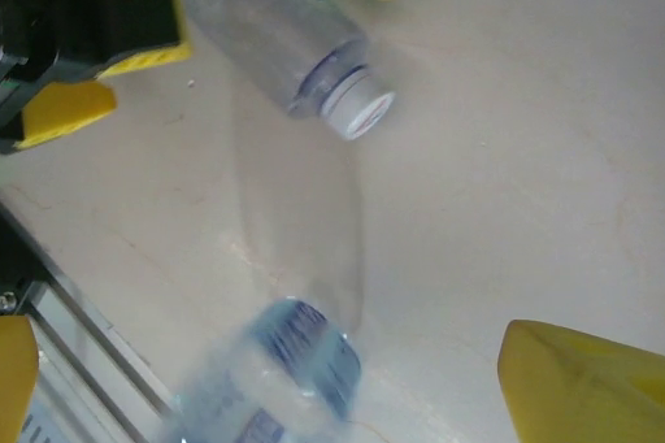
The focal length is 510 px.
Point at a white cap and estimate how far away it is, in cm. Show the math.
Pixel: (357, 103)
Endpoints: (333, 127), (378, 82)
Span in the image = √((378 - 333)² + (127 - 82)²) = 64 px
Real span ≈ 3.0 cm
Depth = focal length · real span / span in the image = 510 · 3.0 / 64 = 23.9 cm
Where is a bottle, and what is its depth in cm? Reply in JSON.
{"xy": [259, 11], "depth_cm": 24.8}
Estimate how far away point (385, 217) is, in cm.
26.5
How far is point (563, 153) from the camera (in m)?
0.23
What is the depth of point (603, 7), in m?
0.23
